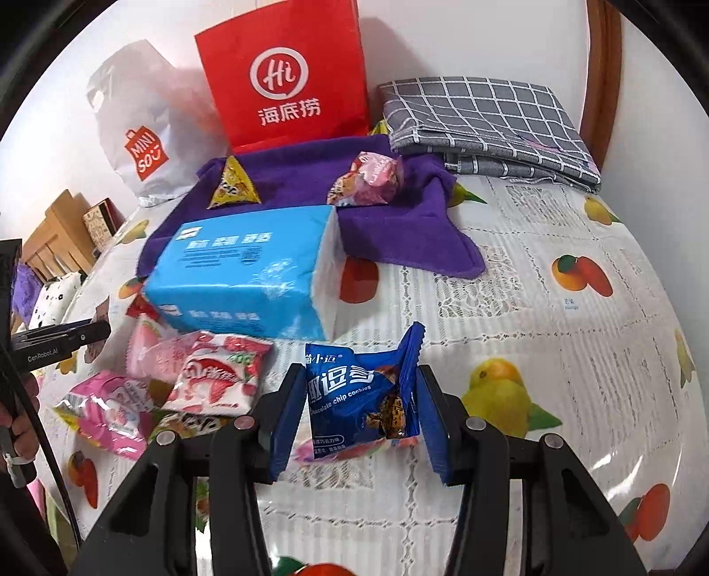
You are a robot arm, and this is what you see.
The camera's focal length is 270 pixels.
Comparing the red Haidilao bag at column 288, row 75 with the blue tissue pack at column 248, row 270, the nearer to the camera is the blue tissue pack.
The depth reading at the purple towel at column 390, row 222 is 21.4 centimeters.
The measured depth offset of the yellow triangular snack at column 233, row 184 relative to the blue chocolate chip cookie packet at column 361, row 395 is 18.0 centimeters.
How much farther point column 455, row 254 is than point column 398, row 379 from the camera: 9.8 centimeters.
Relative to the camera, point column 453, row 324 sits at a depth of 19.0 centimeters.
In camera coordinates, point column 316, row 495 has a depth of 12.8 centimeters.
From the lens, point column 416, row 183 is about 26.6 centimeters away.
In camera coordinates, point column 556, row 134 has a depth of 30.1 centimeters.
